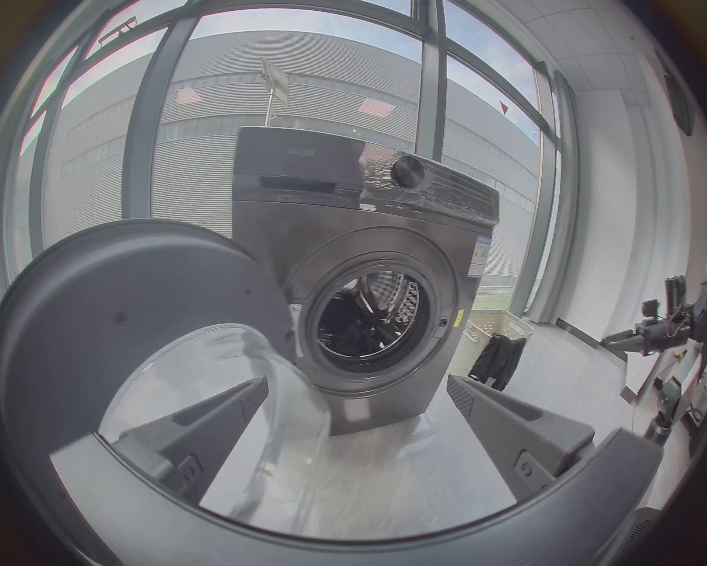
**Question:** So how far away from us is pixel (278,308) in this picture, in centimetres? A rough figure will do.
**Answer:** 27cm

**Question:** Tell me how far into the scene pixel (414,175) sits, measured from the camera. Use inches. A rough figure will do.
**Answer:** 13in

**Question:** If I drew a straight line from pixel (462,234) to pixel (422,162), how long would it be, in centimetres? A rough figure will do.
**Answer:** 19cm

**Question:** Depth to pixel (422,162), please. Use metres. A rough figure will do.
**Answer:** 0.32m

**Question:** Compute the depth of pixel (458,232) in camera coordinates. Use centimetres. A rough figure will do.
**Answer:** 39cm

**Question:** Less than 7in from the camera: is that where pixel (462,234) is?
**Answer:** no

